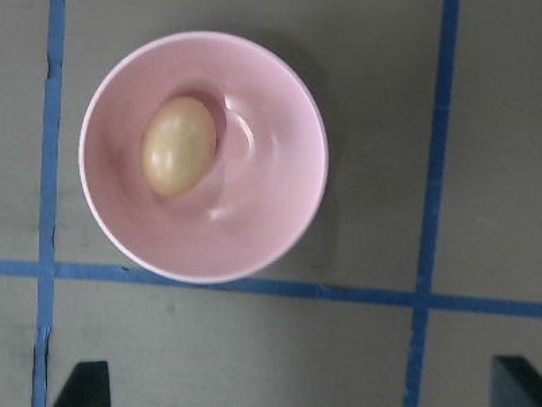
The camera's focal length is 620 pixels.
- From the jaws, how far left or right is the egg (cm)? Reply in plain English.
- Something like 5.1 centimetres to the left.
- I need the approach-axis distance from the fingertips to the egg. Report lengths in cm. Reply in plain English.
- It's 20.2 centimetres.
